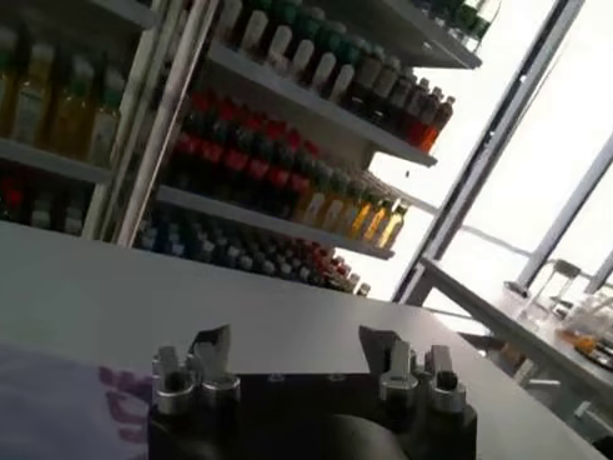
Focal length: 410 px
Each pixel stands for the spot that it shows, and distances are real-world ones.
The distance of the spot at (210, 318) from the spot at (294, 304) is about 6 inches.
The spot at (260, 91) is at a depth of 54 inches.
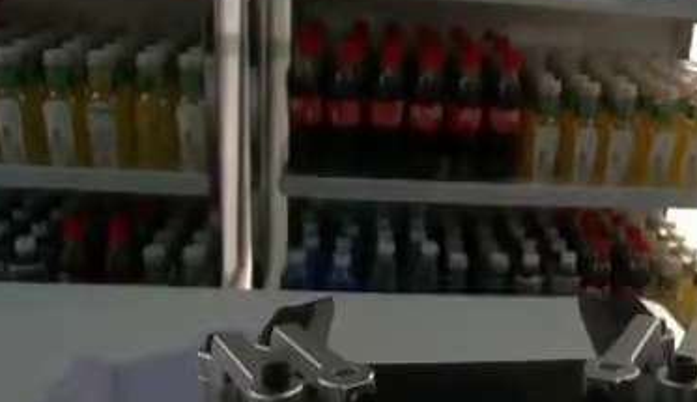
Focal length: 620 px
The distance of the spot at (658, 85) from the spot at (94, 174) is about 40 inches.
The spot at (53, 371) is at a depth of 19 inches.
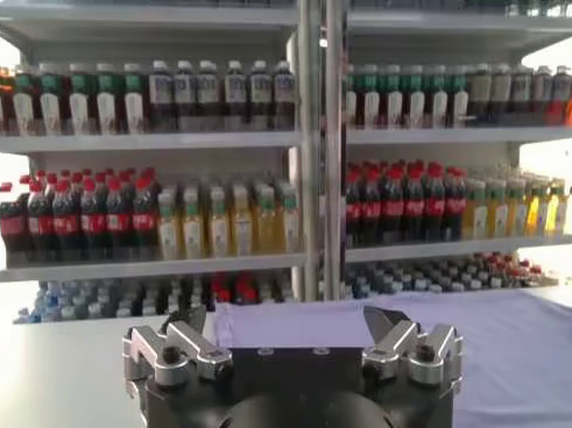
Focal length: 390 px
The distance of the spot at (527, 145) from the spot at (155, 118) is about 57 inches.
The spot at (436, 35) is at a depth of 51 inches.
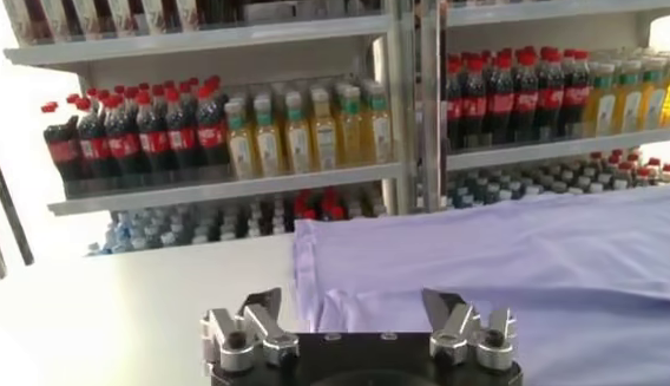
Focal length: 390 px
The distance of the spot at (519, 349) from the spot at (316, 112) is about 31 inches.
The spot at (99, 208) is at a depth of 38 inches.
